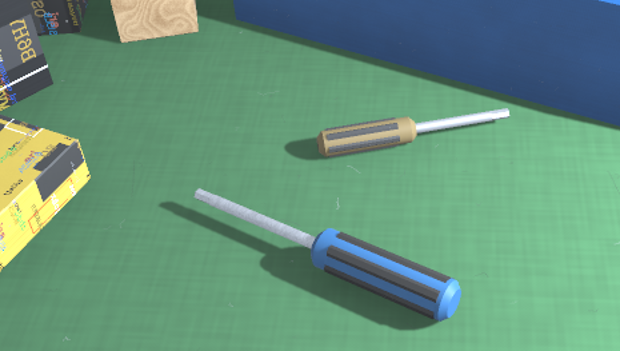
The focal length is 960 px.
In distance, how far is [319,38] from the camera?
592 mm

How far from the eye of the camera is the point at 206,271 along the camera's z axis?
465 mm

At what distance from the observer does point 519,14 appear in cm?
50.3

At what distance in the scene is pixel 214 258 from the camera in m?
0.471

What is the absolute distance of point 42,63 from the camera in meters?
0.571

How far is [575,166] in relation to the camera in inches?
19.55

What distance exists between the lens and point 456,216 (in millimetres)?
477

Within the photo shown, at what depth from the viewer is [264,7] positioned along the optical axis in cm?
59.9

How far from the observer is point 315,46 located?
592 millimetres
